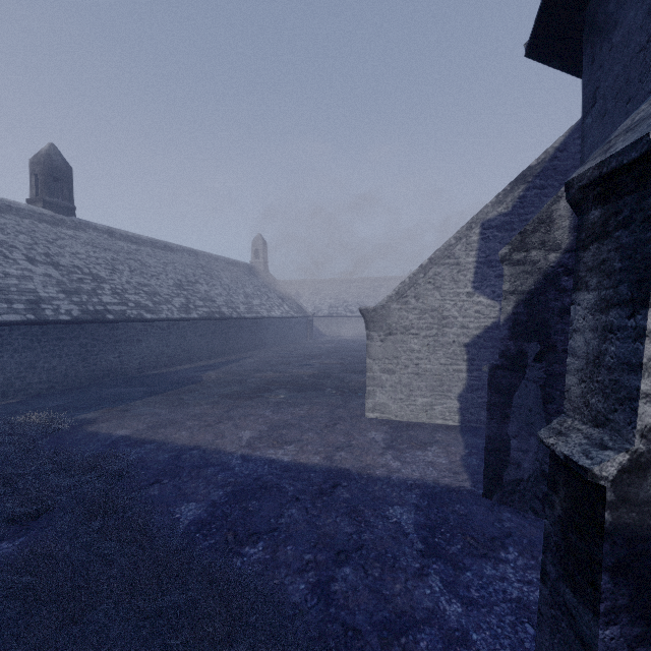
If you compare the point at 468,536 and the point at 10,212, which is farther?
the point at 10,212

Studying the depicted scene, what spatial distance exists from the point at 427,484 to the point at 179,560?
13.7 feet

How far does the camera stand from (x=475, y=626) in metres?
3.24

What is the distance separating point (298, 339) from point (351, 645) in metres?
33.7

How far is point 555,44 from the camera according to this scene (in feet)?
16.5

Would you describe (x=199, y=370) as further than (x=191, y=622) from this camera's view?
Yes

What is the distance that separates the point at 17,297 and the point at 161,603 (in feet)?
47.7

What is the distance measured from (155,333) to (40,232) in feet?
25.2

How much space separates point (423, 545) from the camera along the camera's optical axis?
4.37m

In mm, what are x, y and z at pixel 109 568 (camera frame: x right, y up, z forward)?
(-2287, -2566, 3443)

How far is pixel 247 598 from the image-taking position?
10.8 feet

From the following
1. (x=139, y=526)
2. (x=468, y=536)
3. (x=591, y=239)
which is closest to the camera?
(x=591, y=239)

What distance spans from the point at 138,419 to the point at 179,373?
7.72m

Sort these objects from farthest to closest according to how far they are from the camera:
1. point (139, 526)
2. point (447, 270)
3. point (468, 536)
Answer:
point (447, 270) > point (468, 536) > point (139, 526)

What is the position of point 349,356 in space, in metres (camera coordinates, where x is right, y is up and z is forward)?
(1.75, -2.28, 23.88)

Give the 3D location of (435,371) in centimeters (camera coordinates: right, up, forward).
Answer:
(311, -130, 917)

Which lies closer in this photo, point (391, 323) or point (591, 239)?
point (591, 239)

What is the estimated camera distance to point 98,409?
10.7 metres

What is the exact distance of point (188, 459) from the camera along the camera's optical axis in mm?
6992

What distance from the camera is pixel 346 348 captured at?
29562 millimetres

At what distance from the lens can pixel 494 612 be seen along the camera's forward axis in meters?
3.39

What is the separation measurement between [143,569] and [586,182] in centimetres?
535

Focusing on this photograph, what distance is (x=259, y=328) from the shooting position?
1125 inches
